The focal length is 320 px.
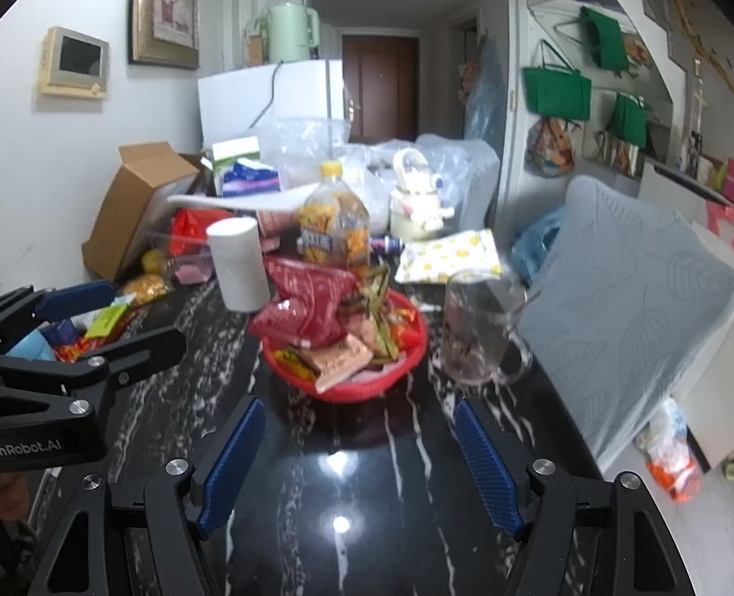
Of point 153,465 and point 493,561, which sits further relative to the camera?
point 153,465

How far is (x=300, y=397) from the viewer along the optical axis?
1.112ft

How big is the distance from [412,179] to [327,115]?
25.07 inches

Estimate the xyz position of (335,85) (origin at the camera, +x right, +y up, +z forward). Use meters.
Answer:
(-0.104, 0.731, 0.936)

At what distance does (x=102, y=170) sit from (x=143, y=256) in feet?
0.84

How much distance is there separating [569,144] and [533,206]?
509mm

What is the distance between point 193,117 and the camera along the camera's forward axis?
0.99 m

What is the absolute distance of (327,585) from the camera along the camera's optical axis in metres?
0.17

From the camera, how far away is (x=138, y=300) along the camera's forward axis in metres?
0.47

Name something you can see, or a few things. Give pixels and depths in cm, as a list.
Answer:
- large dark-red bag [304,307]: 27.1 cm
- red basket [351,388]: 27.7 cm

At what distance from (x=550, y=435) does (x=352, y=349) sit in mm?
232

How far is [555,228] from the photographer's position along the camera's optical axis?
1424 mm

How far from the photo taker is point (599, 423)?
42.5 cm

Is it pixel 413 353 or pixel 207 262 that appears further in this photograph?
pixel 207 262

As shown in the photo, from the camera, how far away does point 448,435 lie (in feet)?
0.97

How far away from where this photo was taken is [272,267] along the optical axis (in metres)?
0.30

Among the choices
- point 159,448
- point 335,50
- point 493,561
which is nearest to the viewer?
point 493,561

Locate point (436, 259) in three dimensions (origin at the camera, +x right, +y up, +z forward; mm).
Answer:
(114, 63, 517)
